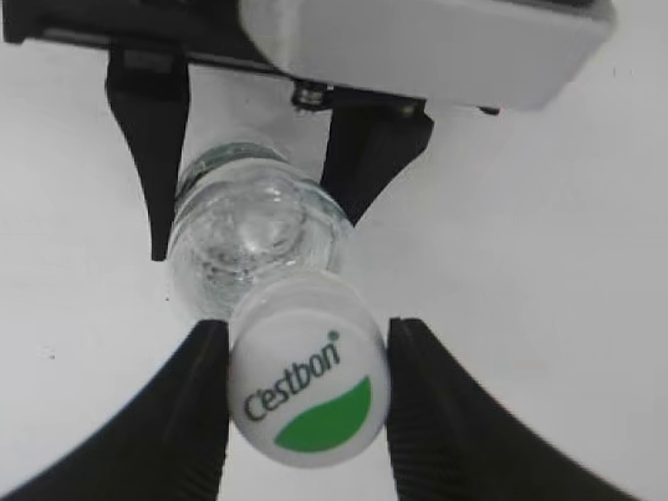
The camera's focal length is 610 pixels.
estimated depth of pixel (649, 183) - 32 cm
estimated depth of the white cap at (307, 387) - 10 cm
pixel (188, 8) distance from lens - 16 cm
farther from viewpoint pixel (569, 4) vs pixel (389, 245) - Pixel (389, 245)
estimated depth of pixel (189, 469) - 9 cm
